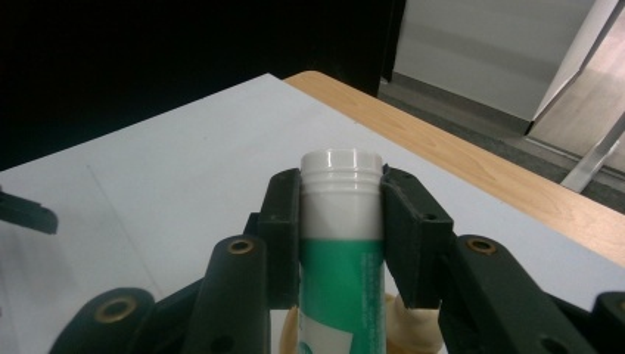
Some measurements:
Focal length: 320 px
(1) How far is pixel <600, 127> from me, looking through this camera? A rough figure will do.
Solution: about 1559 millimeters
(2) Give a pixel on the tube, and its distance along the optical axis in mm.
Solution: <341, 244>, 87 millimeters
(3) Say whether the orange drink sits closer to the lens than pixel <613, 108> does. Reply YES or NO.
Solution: There isn't an orange drink in this view.
